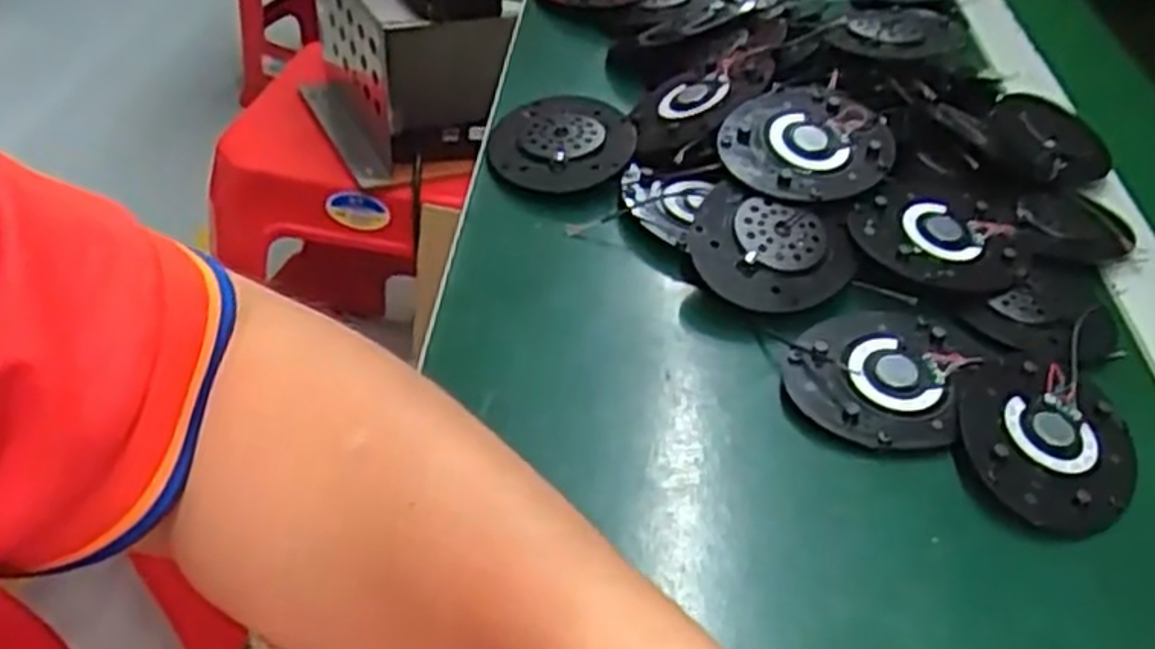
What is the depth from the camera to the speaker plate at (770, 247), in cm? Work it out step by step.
Opposite edges: (691, 224), (853, 278)
Actual size parallel to the image plane ≈ 7.2 cm
Size in the image = √((853 − 691)² + (278 − 224)²) = 171 px
Focal length ≈ 960 px
Depth = focal length × actual size / size in the image = 960 × 7.2 / 171 = 40.4 cm
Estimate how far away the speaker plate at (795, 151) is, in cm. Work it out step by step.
Opposite edges: (716, 144), (896, 144)
Actual size parallel to the image plane ≈ 8.3 cm
Size in the image = 896 − 716 = 180 px
Depth = focal length × actual size / size in the image = 960 × 8.3 / 180 = 44.3 cm
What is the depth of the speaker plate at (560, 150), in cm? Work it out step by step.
Opposite edges: (485, 144), (636, 144)
Actual size parallel to the image plane ≈ 7.2 cm
Size in the image = 636 − 485 = 151 px
Depth = focal length × actual size / size in the image = 960 × 7.2 / 151 = 45.8 cm
